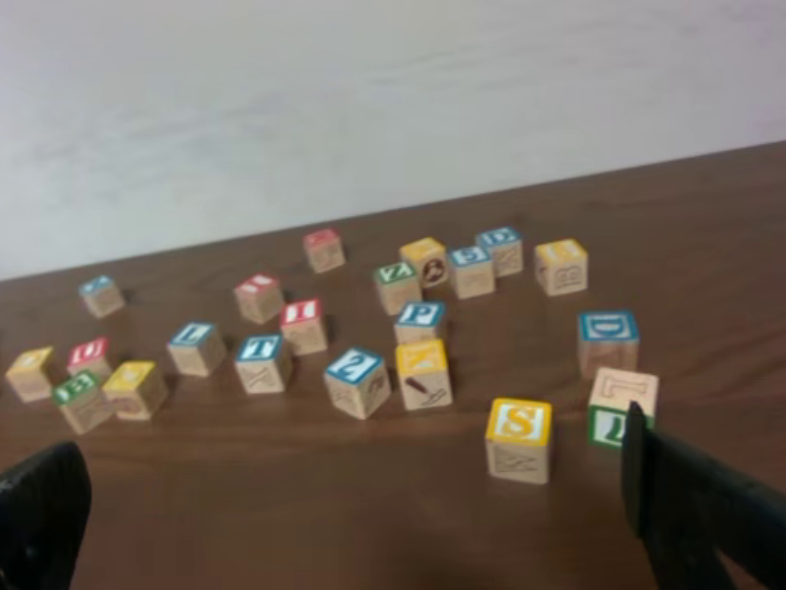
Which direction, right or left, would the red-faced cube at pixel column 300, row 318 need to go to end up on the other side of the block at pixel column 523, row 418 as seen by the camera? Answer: right
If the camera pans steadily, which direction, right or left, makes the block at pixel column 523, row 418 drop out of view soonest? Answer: left
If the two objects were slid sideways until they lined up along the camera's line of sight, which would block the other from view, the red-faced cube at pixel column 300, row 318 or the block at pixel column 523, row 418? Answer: the block
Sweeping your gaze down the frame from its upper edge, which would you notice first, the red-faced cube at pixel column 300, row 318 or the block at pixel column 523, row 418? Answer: the red-faced cube
